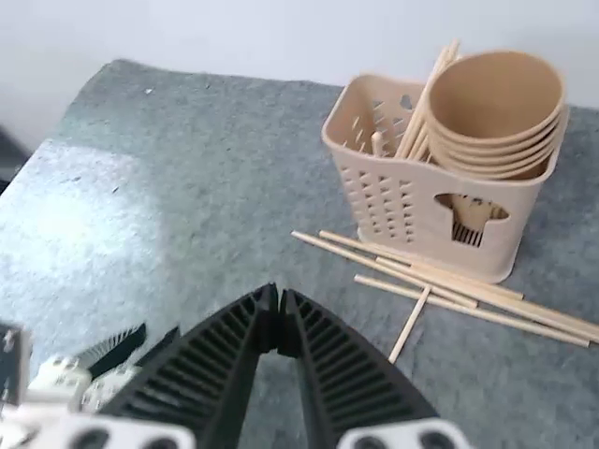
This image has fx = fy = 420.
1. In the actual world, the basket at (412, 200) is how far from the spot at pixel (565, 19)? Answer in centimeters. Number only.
22.4
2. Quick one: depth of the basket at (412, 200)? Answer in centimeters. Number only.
31.6
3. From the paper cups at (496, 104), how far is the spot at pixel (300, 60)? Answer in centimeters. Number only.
28.9
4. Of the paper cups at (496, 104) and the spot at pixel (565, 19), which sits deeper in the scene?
spot at pixel (565, 19)
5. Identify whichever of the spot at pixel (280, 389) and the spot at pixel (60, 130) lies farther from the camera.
spot at pixel (60, 130)
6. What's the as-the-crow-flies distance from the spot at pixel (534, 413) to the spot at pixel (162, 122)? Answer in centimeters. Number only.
54.9
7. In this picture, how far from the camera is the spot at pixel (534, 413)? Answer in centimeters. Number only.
31.8
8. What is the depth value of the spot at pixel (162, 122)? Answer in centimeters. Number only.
59.6
